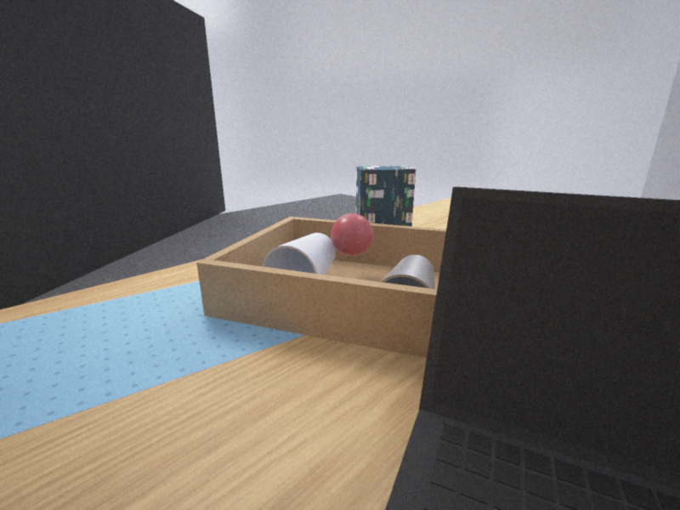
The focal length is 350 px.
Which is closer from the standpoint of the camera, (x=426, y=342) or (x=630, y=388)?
(x=630, y=388)

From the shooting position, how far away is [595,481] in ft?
0.762

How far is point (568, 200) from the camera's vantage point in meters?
0.261

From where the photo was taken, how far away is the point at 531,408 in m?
0.262

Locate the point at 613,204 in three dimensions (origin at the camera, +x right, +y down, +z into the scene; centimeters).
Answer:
(19.3, -3.6, 25.0)

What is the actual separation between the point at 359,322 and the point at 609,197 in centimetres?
24.8

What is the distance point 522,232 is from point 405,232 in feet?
1.072

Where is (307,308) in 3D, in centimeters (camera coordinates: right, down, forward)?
(-3.8, 6.1, 40.8)

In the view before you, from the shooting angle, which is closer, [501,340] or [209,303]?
[501,340]

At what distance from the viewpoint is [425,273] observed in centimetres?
42.8

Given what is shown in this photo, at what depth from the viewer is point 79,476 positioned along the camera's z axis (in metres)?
0.250

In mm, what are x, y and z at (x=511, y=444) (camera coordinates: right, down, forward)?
(126, 140, 261)

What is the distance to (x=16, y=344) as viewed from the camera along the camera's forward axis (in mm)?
403

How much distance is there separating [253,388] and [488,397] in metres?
0.206

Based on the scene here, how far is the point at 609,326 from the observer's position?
0.246 m

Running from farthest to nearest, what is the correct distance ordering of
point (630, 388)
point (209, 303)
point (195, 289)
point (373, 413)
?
point (195, 289) → point (209, 303) → point (373, 413) → point (630, 388)

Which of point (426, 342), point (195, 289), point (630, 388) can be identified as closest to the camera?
point (630, 388)

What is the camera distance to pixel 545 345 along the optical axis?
0.856 feet

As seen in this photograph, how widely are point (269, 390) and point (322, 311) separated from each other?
105 millimetres

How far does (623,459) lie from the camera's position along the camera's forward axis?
0.240 meters

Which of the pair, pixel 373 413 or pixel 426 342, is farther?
pixel 426 342

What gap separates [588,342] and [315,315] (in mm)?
258

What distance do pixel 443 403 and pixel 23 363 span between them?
42.4 cm
